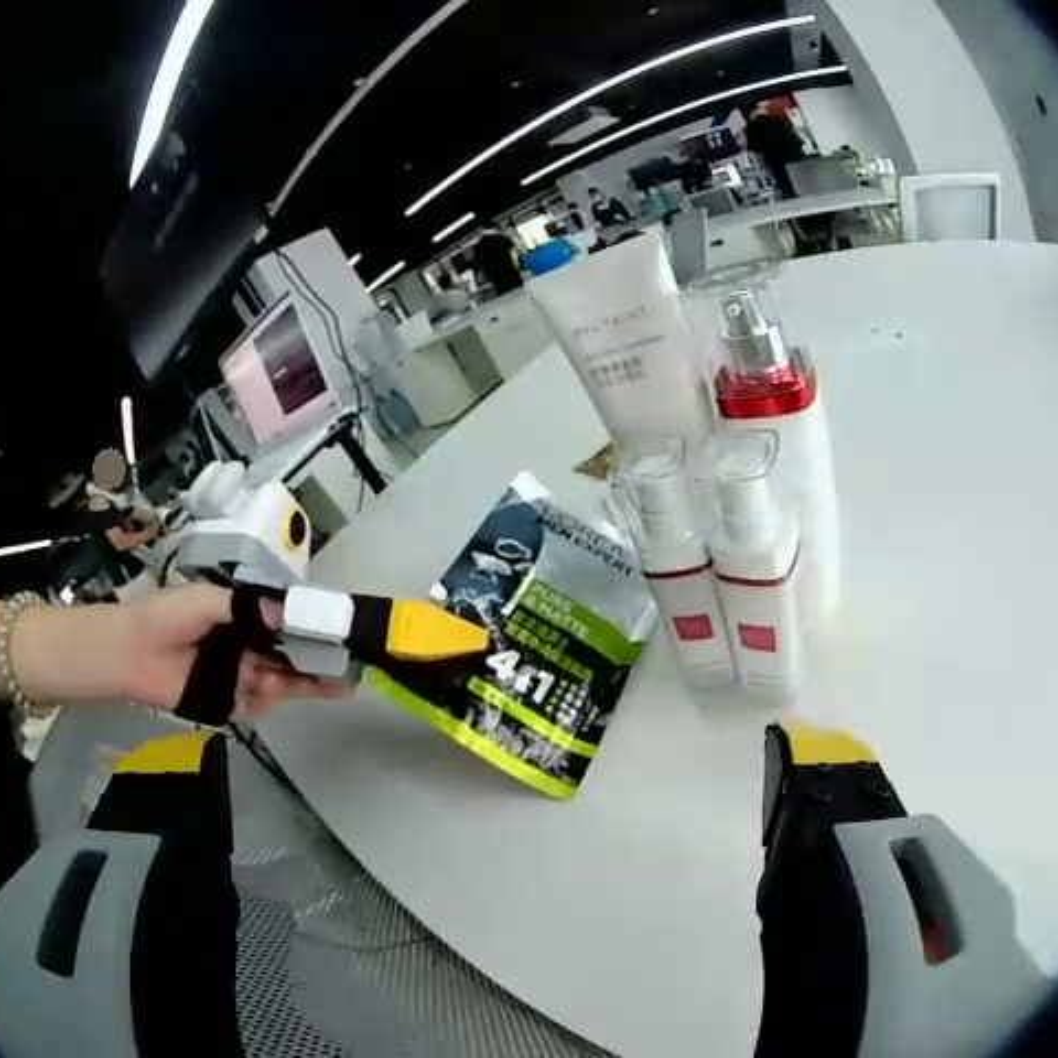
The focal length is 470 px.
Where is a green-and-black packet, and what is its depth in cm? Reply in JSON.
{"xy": [534, 640], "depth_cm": 23.0}
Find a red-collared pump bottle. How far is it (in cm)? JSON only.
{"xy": [765, 389], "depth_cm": 13.2}
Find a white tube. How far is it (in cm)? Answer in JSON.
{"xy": [622, 331], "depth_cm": 16.2}
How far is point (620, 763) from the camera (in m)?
0.19
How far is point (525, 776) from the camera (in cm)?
19.5
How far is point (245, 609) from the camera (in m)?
0.21
